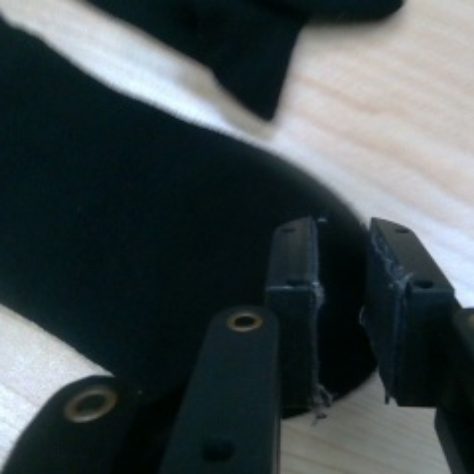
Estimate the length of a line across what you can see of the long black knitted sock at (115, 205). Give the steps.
True span ≈ 8.0 cm
Endpoints: (49, 331), (164, 115)
Span in the image = √((164 − 49)² + (331 − 115)²) = 245 px
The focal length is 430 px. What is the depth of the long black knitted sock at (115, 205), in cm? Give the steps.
Distance from the camera = focal length × true span / span in the image = 430 × 8.0 / 245 = 14.0 cm
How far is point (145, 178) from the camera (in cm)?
14.2
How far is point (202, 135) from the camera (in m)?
0.149
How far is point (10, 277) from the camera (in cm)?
11.7
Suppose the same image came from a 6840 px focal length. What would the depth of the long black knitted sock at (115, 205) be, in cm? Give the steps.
Distance from the camera = focal length × true span / span in the image = 6840 × 8.0 / 245 = 223.3 cm
